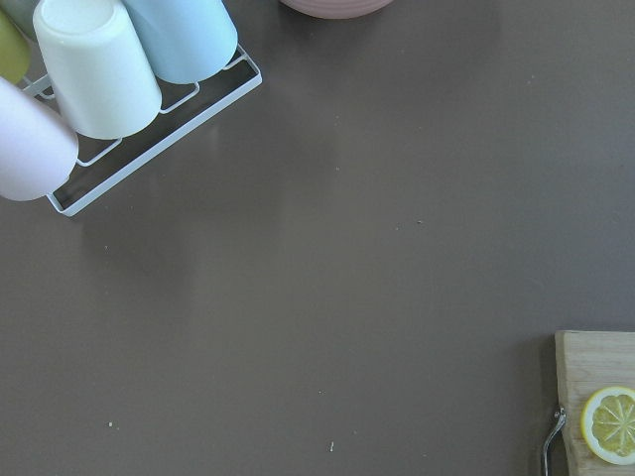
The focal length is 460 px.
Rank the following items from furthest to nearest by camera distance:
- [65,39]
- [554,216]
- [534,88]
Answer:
[534,88] → [554,216] → [65,39]

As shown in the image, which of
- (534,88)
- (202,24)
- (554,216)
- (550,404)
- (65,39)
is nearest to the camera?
(65,39)

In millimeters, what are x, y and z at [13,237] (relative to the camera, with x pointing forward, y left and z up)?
(444, 294, 3)

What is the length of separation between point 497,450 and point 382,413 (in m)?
0.100

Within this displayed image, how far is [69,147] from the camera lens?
1.170 ft

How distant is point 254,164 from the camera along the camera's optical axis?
45.0 centimetres

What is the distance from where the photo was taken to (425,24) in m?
0.475

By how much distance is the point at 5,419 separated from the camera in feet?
1.337

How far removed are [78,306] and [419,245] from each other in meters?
0.319

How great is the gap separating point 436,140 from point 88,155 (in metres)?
0.340

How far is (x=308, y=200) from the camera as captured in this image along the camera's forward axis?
1.443 ft

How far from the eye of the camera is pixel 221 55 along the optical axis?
364 mm

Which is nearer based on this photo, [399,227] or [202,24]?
[202,24]

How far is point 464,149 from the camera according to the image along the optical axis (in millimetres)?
444

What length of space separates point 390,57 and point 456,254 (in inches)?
8.32

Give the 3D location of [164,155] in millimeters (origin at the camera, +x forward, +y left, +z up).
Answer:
(456, 152, 85)

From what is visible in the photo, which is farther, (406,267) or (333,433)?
(406,267)

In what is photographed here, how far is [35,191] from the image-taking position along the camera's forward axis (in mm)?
353

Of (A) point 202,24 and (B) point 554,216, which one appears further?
(B) point 554,216

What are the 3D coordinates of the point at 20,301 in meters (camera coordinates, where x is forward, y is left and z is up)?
(0.430, 0.278, -0.057)

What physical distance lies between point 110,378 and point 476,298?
1.097ft

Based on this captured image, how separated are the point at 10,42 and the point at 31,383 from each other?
0.294 m

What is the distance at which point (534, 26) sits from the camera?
1.533ft
